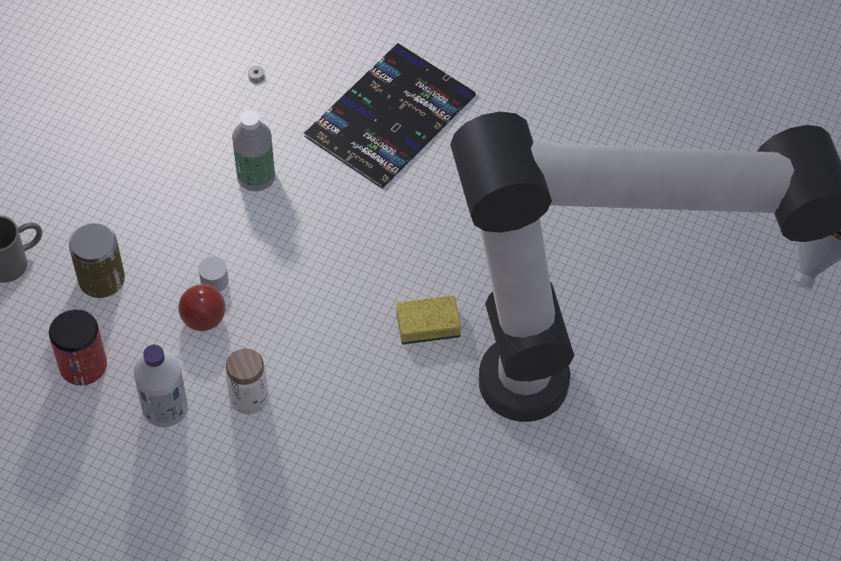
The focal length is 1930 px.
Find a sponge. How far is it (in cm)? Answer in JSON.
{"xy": [428, 320], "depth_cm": 299.8}
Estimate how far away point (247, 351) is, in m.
2.879
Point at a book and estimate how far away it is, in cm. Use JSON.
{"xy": [390, 115], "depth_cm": 323.6}
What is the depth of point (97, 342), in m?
2.902
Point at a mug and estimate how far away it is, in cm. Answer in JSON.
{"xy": [15, 248], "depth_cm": 301.2}
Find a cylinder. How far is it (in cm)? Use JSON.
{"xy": [214, 273], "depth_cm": 303.3}
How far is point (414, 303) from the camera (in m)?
3.014
